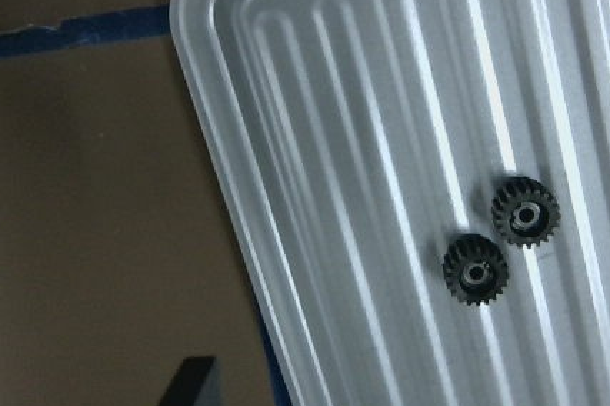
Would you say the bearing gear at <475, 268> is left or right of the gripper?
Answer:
right
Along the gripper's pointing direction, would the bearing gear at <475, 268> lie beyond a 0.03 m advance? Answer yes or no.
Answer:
Yes
